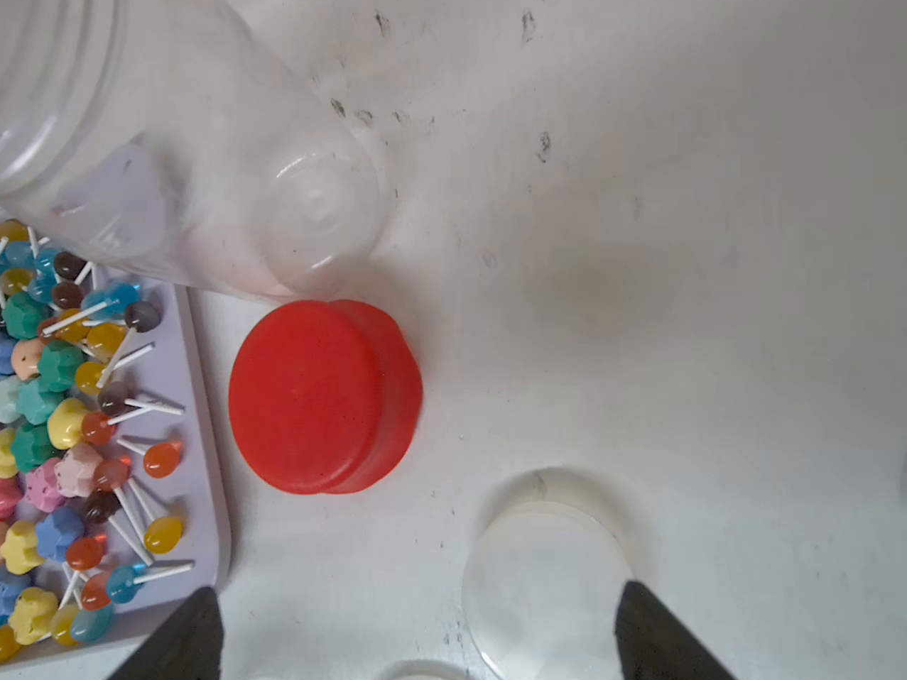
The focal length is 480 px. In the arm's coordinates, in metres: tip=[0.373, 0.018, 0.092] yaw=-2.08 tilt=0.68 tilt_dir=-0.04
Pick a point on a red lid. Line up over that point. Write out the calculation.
Red lid: pixel (318, 396)
Going straight down, the gripper lands at: (487, 527)
Offset right in the picture ≈ -0.052 m
Offset up in the picture ≈ 0.043 m
Picture right, in the arm's axes = (cos(yaw), sin(yaw)) = (cos(-2.08), sin(-2.08)) = (-0.487, -0.873)
Picture up, in the arm's axes = (-sin(yaw), cos(yaw)) = (0.873, -0.487)
Move = offset right · picture right + offset up · picture up = -0.052 · (-0.487, -0.873) + 0.043 · (0.873, -0.487) = (0.063, 0.024) m
Goal = tip + move = (0.373, 0.018) + (0.063, 0.024) = (0.436, 0.042) m
Length of the move = √(0.063² + 0.024²) = 0.067 m
Lined up before moving (within 0.02 m)? 0.067 ≥ 0.02, so no
